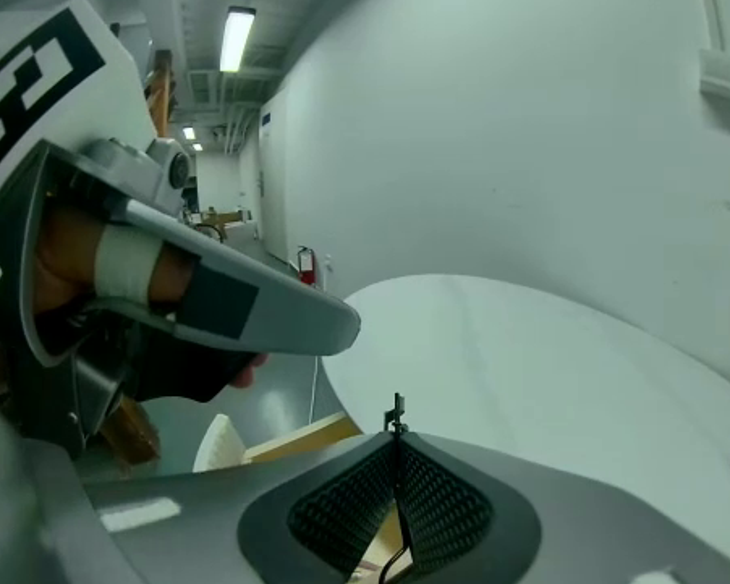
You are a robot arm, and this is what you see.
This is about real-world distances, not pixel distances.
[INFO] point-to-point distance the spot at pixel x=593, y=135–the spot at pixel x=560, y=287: 372 millimeters
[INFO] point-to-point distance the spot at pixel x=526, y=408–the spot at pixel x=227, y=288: 259 millimeters
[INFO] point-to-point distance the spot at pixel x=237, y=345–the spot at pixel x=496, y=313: 407 millimeters
